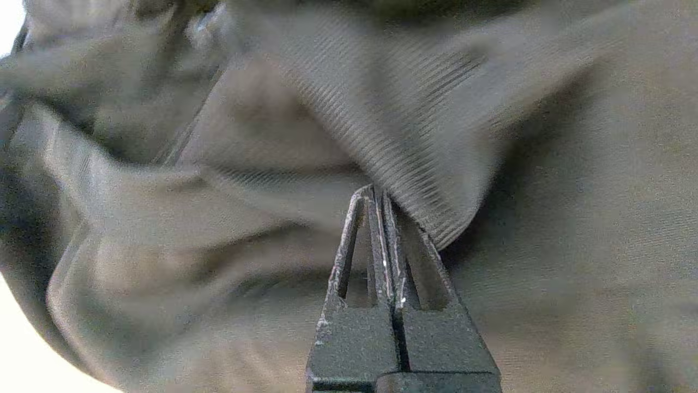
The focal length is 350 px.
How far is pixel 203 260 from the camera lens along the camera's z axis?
163 millimetres

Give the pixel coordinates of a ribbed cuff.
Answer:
(430, 179)
